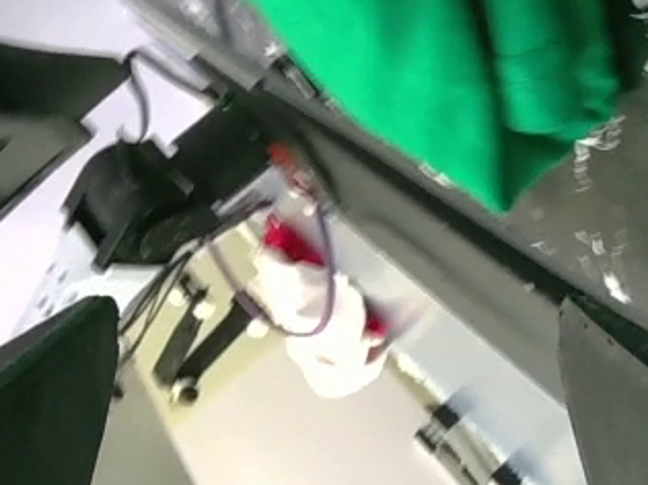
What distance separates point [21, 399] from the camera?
0.105 meters

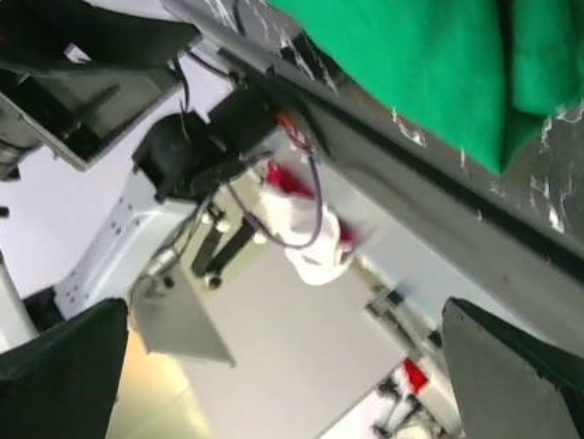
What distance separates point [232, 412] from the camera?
2.476 meters

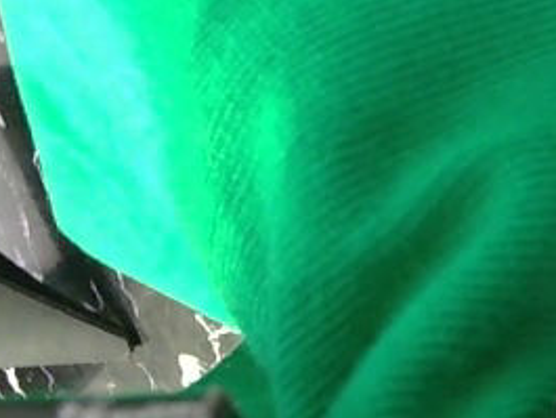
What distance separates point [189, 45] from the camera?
0.106 meters

